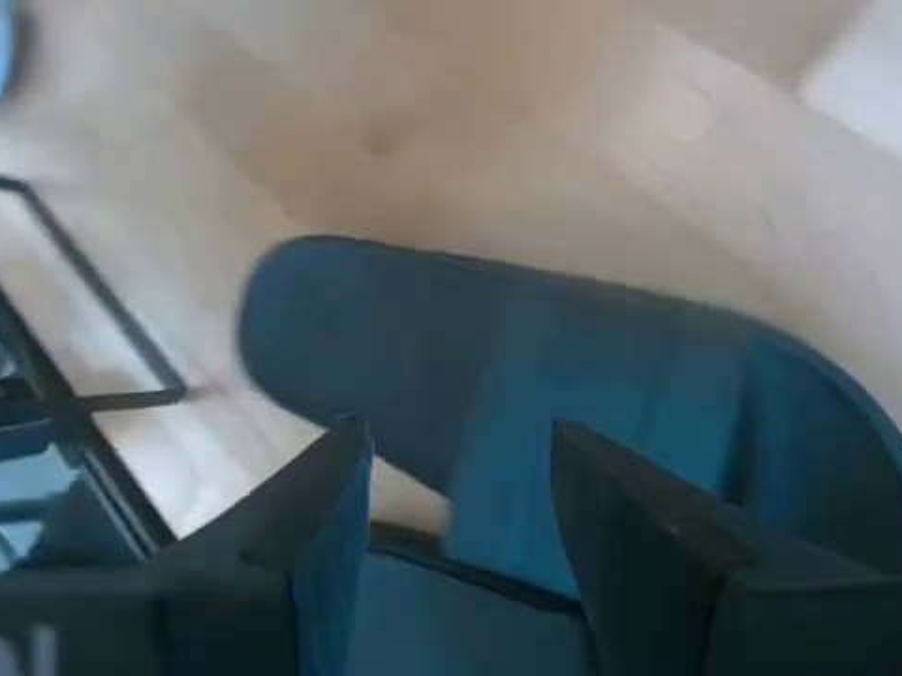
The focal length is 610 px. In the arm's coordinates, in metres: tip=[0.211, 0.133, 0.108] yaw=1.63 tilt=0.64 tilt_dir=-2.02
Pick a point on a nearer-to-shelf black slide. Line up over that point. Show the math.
Nearer-to-shelf black slide: pixel (566, 397)
Going straight down, the gripper lands at: (607, 383)
Offset right in the image: about -0.012 m
Offset up in the image: about -0.004 m
Image right, in the arm's axes = (cos(yaw), sin(yaw)) = (cos(1.63), sin(1.63)) = (-0.059, 0.998)
Image up, in the arm's axes = (-sin(yaw), cos(yaw)) = (-0.998, -0.059)
Move = offset right * image right + offset up * image up = -0.012 * (-0.059, 0.998) + (-0.004) * (-0.998, -0.059) = (0.005, -0.012) m
Goal = tip + move = (0.211, 0.133) + (0.005, -0.012) = (0.216, 0.121) m
Distance to move = sqrt(0.005^2 + (-0.012)^2) = 0.013 m
Lined up before moving (within 0.02 m)? 0.013 < 0.02, so yes
